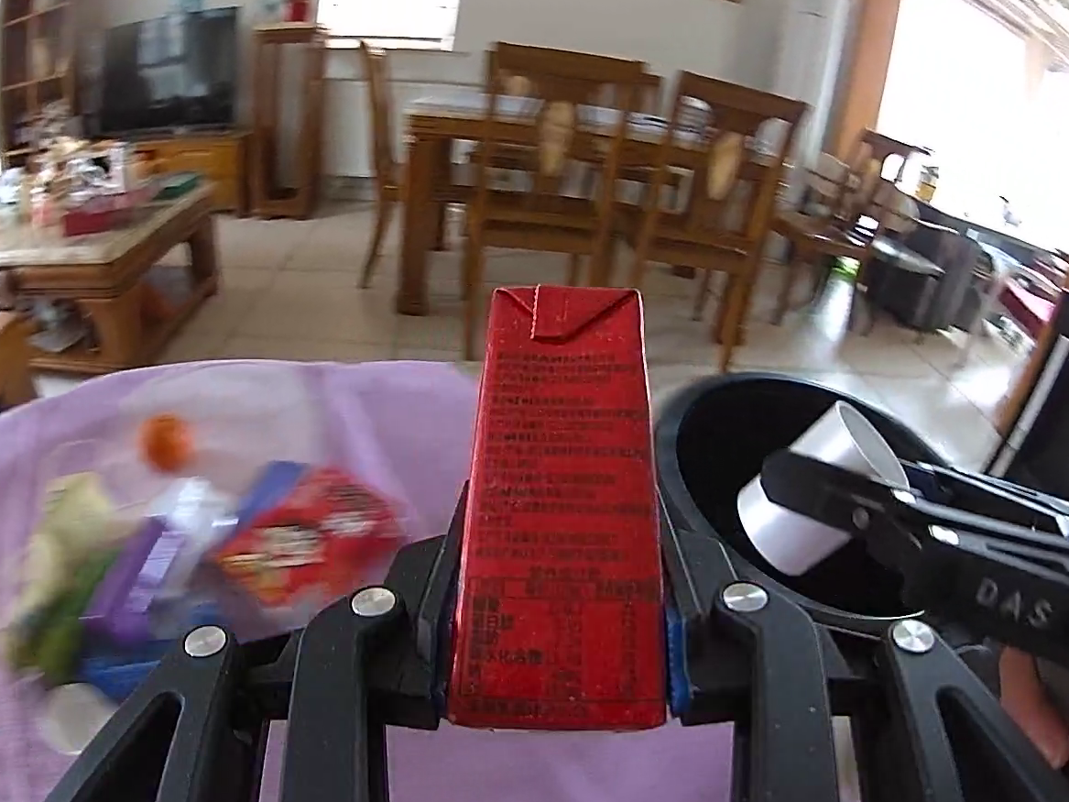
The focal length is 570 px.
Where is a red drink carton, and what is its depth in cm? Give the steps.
Position in the image: (560, 506)
Edge pixels: (467, 507), (659, 509)
Size in pixels = √((659 - 467)² + (509 - 507)²) = 192 px
Real size ≈ 3.1 cm
Depth = focal length · real size / size in pixels = 570 · 3.1 / 192 = 9.2 cm
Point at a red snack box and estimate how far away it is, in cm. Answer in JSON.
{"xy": [308, 533], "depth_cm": 23.7}
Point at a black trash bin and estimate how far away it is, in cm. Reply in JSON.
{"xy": [702, 442], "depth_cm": 42.6}
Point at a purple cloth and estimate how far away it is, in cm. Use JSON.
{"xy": [482, 799], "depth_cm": 16.4}
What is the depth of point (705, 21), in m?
2.990
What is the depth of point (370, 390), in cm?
37.7
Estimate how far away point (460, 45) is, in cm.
290.7
